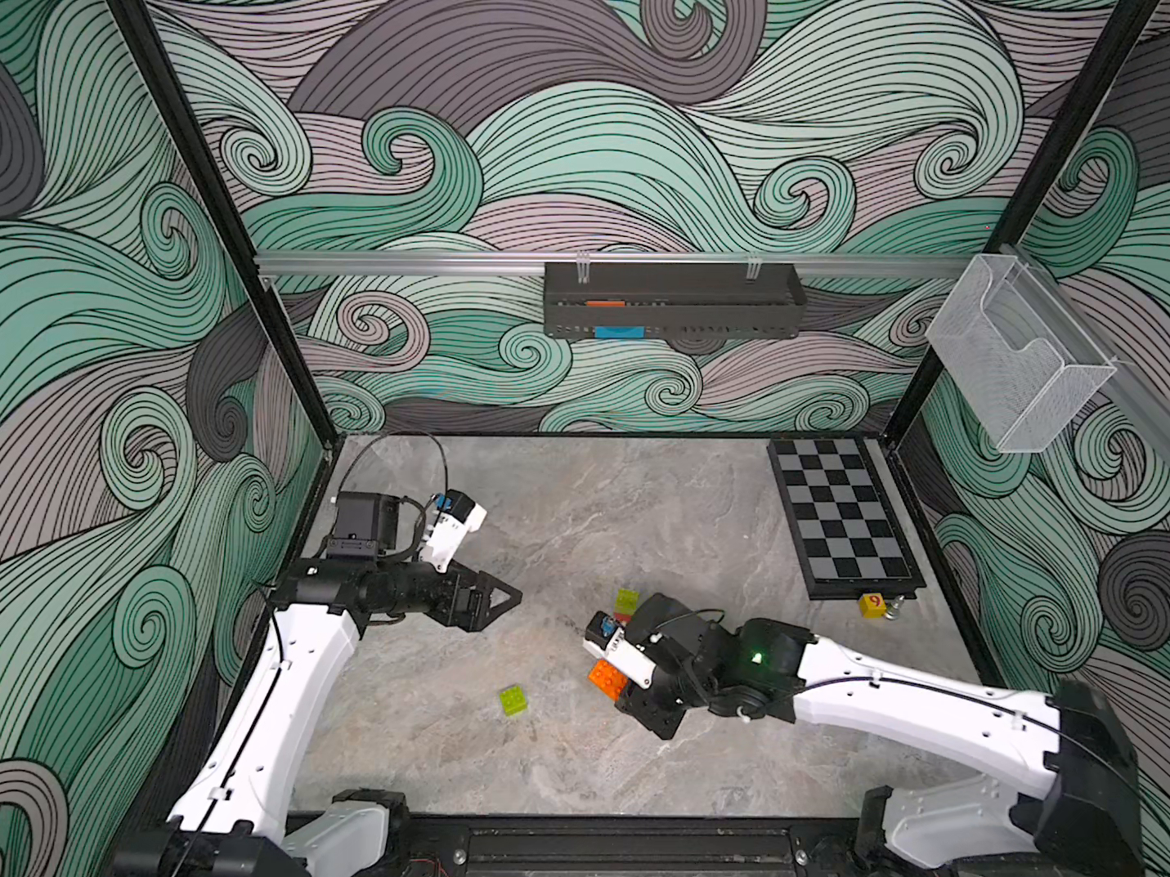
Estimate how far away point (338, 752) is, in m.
0.834
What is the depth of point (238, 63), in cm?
77.3
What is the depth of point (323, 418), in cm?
121.5
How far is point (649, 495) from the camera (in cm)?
114.1
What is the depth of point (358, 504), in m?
0.601
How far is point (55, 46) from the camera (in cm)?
63.2
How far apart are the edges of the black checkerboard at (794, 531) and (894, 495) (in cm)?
20.3
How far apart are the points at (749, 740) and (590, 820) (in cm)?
24.7
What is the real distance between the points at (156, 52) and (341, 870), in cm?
97.5
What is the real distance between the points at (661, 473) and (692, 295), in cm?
35.2
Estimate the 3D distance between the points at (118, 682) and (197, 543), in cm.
21.2
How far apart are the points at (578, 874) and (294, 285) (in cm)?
99.9
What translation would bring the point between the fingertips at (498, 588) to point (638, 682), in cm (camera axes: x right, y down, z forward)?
17.0, 8.7, -10.1
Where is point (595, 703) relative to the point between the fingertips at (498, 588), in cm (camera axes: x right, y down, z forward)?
12.6, 19.3, 12.5
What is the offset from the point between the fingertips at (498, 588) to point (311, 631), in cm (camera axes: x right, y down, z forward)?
-11.8, -0.9, -26.1
